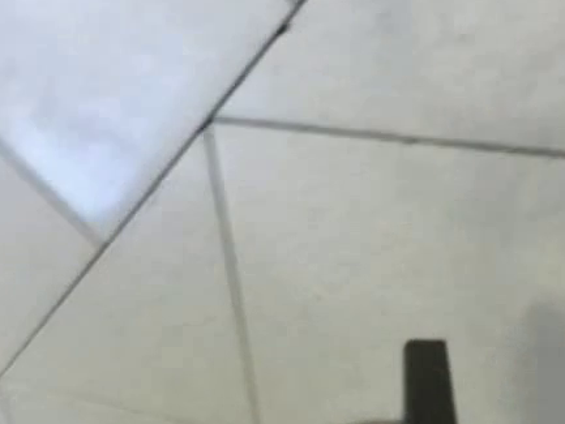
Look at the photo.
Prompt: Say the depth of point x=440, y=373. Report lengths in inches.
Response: 5.8

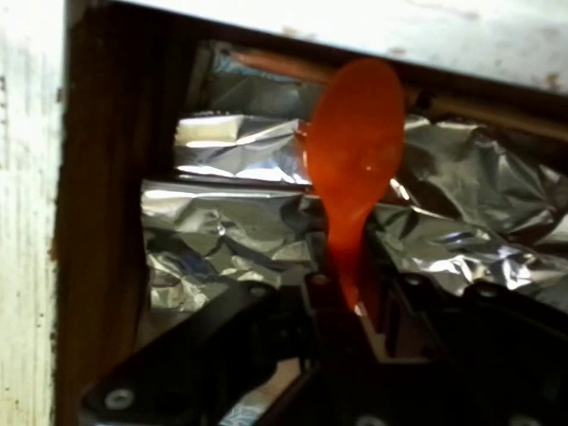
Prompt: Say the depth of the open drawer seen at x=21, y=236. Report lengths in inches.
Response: 4.4

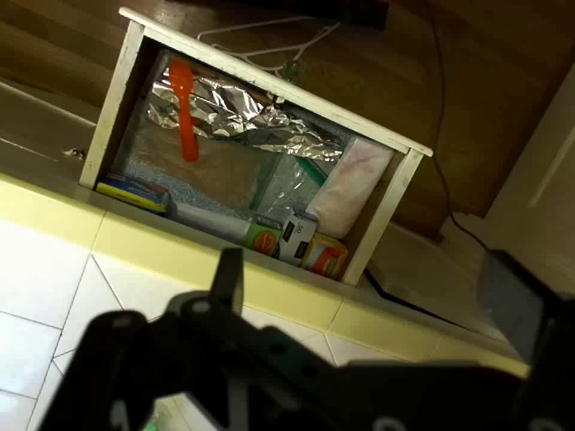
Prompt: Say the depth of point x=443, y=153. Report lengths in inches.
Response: 56.9

